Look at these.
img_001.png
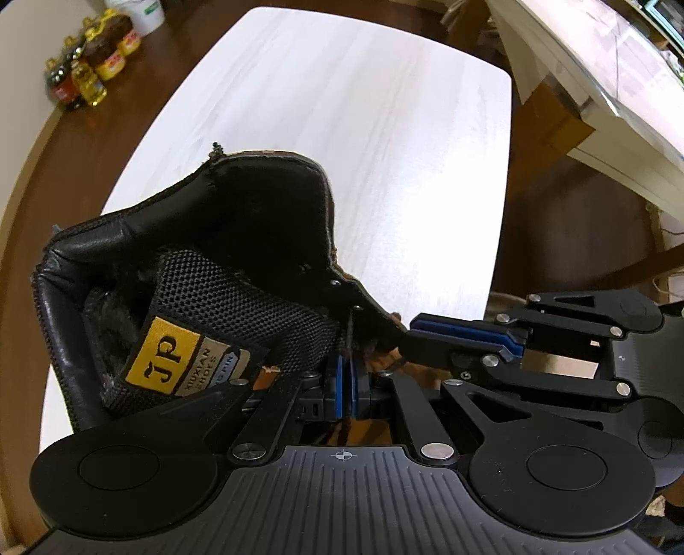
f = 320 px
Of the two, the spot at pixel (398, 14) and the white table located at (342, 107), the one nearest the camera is the white table located at (342, 107).
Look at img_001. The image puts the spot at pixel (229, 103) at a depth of 0.291 m.
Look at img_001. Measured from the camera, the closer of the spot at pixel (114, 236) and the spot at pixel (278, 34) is the spot at pixel (114, 236).
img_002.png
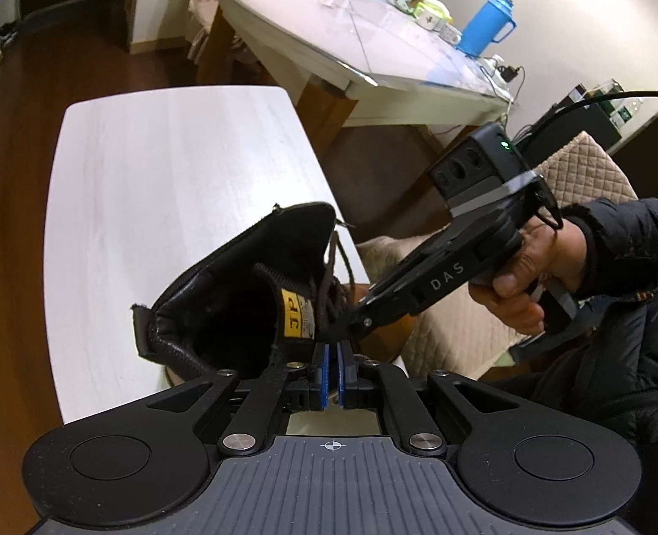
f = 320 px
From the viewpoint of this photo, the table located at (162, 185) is 0.339 m away.
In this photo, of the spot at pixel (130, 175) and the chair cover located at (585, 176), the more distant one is the chair cover located at (585, 176).
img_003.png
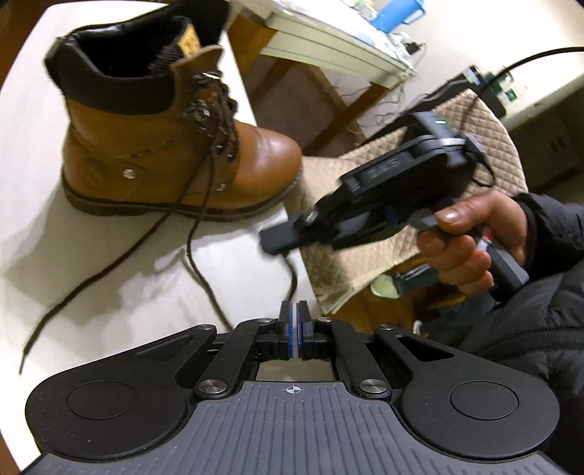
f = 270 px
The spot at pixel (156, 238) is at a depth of 0.231 m.
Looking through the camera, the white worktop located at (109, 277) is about 0.191 m away.
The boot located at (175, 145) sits 0.171 m from the camera.
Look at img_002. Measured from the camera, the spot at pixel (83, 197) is 0.289 m away.
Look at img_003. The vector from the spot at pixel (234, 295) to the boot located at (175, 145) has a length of 0.152 m.
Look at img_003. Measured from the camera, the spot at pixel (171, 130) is 0.155 m away.
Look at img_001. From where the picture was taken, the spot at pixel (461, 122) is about 0.300 m away.
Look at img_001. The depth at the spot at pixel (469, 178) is 0.291 m.
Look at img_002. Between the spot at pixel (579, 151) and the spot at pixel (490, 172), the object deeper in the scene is the spot at pixel (579, 151).
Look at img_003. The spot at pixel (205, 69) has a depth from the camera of 0.132 m.
